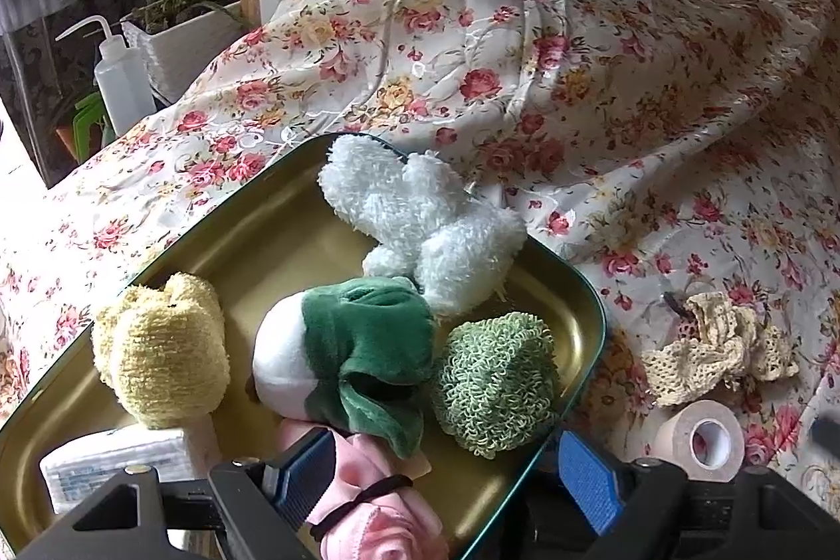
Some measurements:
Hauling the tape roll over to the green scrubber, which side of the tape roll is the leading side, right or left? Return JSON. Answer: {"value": "left"}
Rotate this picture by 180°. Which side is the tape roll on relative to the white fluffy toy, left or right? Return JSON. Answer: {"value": "left"}
